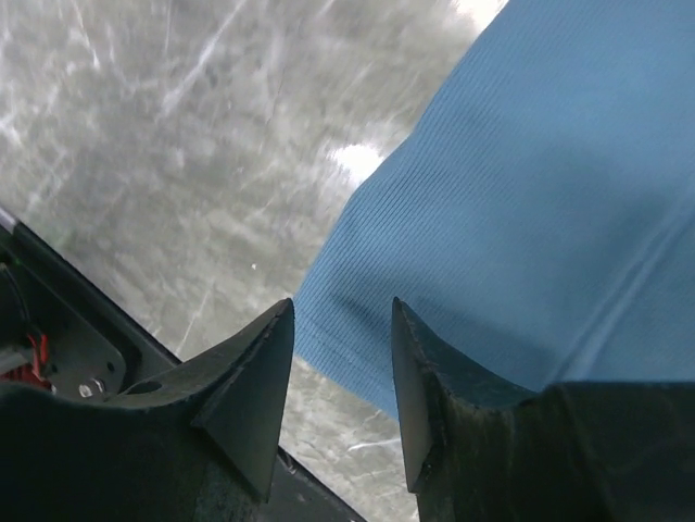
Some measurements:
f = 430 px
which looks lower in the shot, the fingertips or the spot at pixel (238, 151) the fingertips
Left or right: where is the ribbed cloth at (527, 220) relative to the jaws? right
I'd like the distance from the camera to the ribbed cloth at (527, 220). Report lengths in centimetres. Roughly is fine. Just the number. 14
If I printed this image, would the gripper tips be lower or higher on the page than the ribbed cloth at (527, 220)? lower
